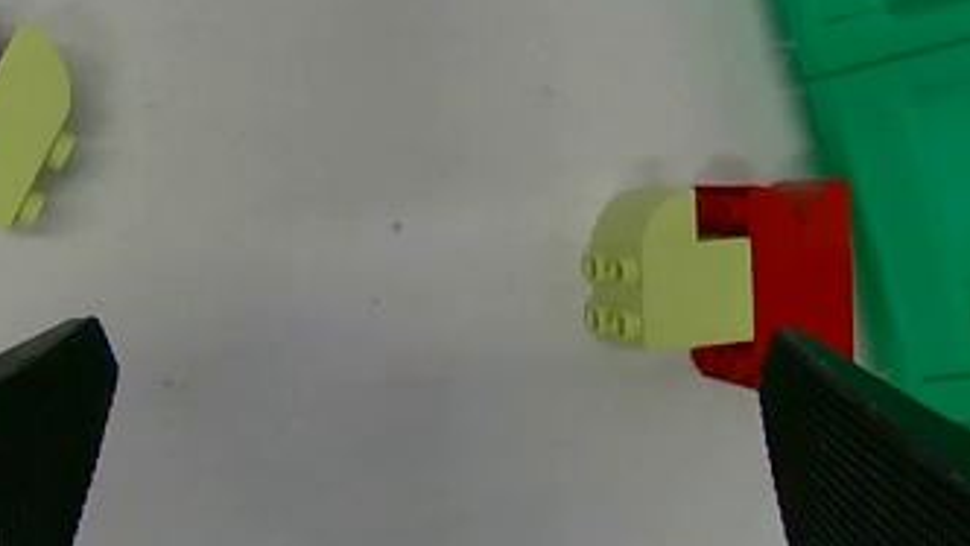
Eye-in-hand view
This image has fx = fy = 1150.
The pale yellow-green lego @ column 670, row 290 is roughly 0.050 m across.
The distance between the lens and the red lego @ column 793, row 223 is 0.351 m.
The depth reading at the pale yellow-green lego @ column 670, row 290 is 0.340 m.
